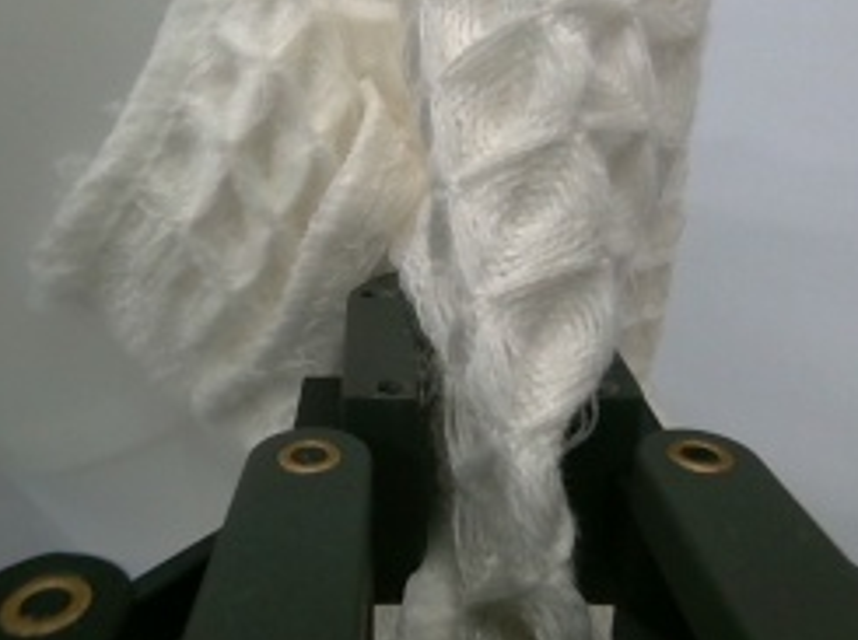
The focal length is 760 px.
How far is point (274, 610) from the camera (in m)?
0.054
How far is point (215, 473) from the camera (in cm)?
13.8
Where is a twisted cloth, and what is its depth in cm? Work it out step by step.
Location: (411, 103)
Opposite edges: (61, 213), (658, 311)
Apparent span = √((658 − 61)² + (311 − 213)²) = 605 px
Actual span ≈ 7.7 cm
Distance from the camera = focal length × actual span ÷ apparent span = 760 × 7.7 ÷ 605 = 9.7 cm
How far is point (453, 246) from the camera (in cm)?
8.1
